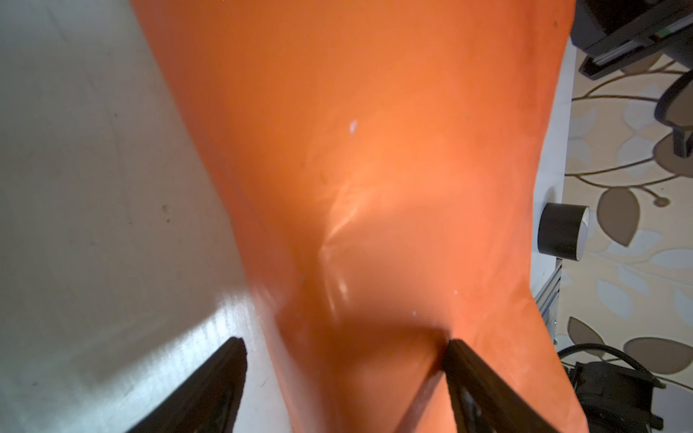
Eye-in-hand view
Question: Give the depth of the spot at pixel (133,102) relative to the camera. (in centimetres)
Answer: 8 cm

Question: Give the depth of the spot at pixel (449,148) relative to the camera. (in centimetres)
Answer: 7 cm

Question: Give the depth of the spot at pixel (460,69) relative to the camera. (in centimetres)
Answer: 6 cm

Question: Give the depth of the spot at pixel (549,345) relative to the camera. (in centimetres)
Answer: 14 cm

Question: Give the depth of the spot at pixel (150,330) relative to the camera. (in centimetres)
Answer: 10 cm

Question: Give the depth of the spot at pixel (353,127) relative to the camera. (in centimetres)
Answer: 5 cm

